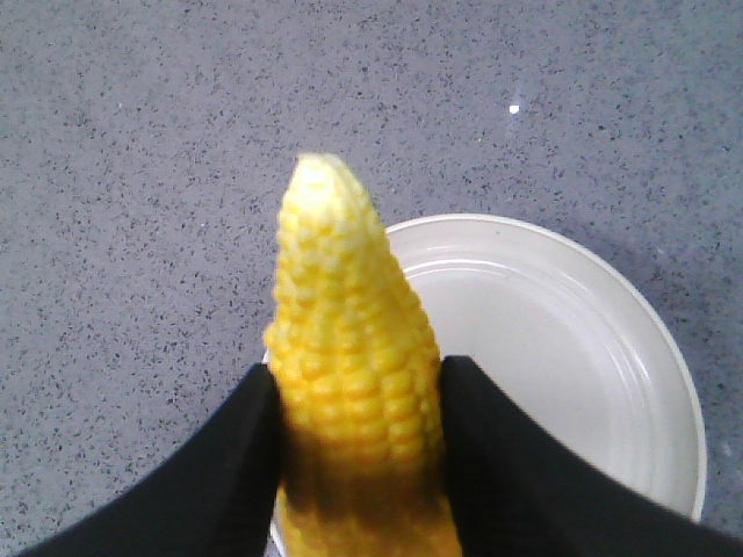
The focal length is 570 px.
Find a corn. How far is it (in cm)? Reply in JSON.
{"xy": [354, 362], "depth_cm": 10.4}
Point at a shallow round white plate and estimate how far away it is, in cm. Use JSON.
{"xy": [517, 298], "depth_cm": 29.1}
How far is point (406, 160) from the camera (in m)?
0.337
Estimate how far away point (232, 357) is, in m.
0.313
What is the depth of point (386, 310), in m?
0.106
